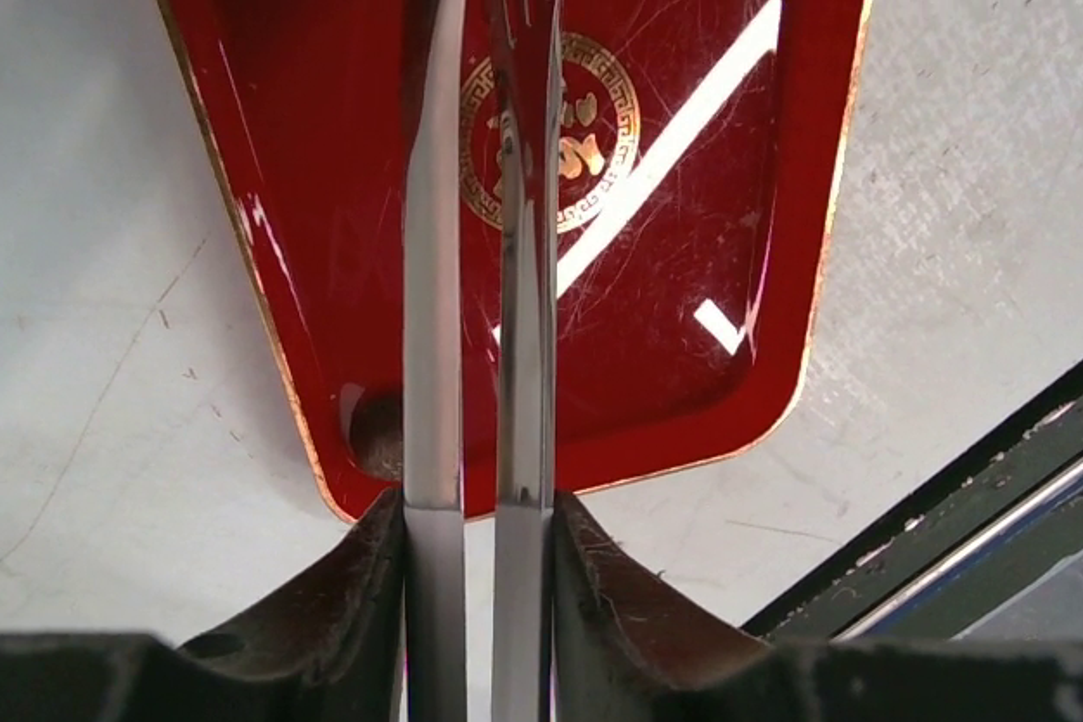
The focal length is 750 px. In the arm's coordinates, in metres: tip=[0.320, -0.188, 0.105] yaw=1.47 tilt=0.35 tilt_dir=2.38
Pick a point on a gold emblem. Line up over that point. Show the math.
Gold emblem: at (597, 109)
Going straight down, the gripper lands at: (414, 293)
Offset right in the image ≈ 0.054 m
Offset up in the image ≈ 0.052 m
Image right, in the arm's axes = (cos(yaw), sin(yaw)) = (cos(1.47), sin(1.47)) = (0.101, 0.995)
Image up, in the arm's axes = (-sin(yaw), cos(yaw)) = (-0.995, 0.101)
Move = offset right × image right + offset up × image up = 0.054 × (0.101, 0.995) + 0.052 × (-0.995, 0.101) = (-0.046, 0.059) m
New position = tip + move = (0.320, -0.188) + (-0.046, 0.059) = (0.274, -0.129) m
Length of the move = √((-0.046)² + 0.059²) = 0.075 m
Lined up before the move (within 0.02 m)? 0.075 ≥ 0.02, so no
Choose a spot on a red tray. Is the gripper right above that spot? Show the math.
Red tray: at (710, 78)
Going straight down, the gripper lands at: (414, 293)
Offset right in the image ≈ 0.087 m
Offset up in the image ≈ 0.058 m
Image right, in the arm's axes = (cos(yaw), sin(yaw)) = (cos(1.47), sin(1.47)) = (0.101, 0.995)
Image up, in the arm's axes = (-sin(yaw), cos(yaw)) = (-0.995, 0.101)
Move = offset right × image right + offset up × image up = 0.087 × (0.101, 0.995) + 0.058 × (-0.995, 0.101) = (-0.049, 0.092) m
New position = tip + move = (0.320, -0.188) + (-0.049, 0.092) = (0.271, -0.096) m
Length of the move = √((-0.049)² + 0.092²) = 0.104 m
Lined up (within 0.02 m)? 0.104 ≥ 0.02, so no
